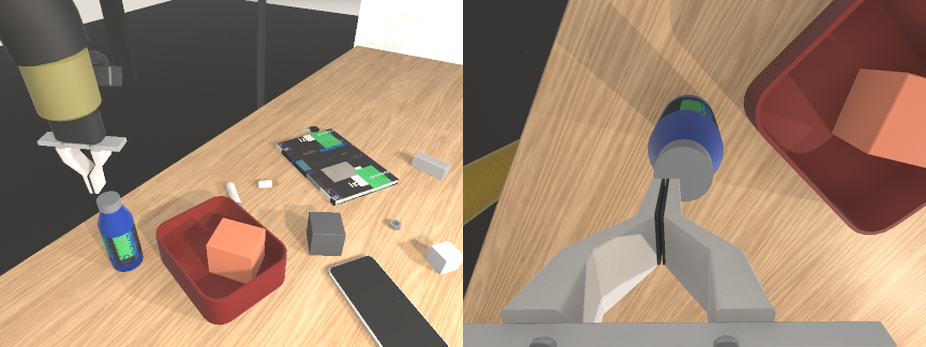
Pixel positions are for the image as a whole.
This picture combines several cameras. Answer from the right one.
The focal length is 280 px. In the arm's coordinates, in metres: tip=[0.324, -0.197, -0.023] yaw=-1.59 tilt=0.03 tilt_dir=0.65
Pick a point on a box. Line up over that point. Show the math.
Box: at (886, 116)
Spot straight below the gripper: (670, 181)
Offset right in the image ≈ 0.142 m
Offset up in the image ≈ 0.023 m
Image right, in the arm's axes = (cos(yaw), sin(yaw)) = (cos(-1.59), sin(-1.59)) = (-0.019, -1.000)
Image up, in the arm's axes = (-sin(yaw), cos(yaw)) = (1.000, -0.019)
Move = offset right * image right + offset up * image up = 0.142 * (-0.019, -1.000) + 0.023 * (1.000, -0.019) = (0.020, -0.142) m
Target = tip + move = (0.324, -0.197) + (0.020, -0.142) = (0.344, -0.339) m
Distance to move = sqrt(0.020^2 + (-0.142)^2) = 0.143 m
Lined up before moving (within 0.02 m)? 0.143 >= 0.02, so no
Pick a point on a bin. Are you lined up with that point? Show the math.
Bin: at (823, 98)
Spot straight below the gripper: (670, 181)
Offset right in the image ≈ 0.123 m
Offset up in the image ≈ 0.025 m
Image right, in the arm's axes = (cos(yaw), sin(yaw)) = (cos(-1.59), sin(-1.59)) = (-0.019, -1.000)
Image up, in the arm's axes = (-sin(yaw), cos(yaw)) = (1.000, -0.019)
Move = offset right * image right + offset up * image up = 0.123 * (-0.019, -1.000) + 0.025 * (1.000, -0.019) = (0.023, -0.123) m
Target = tip + move = (0.324, -0.197) + (0.023, -0.123) = (0.347, -0.320) m
Distance to move = sqrt(0.023^2 + (-0.123)^2) = 0.125 m
Lined up (within 0.02 m)? 0.125 >= 0.02, so no
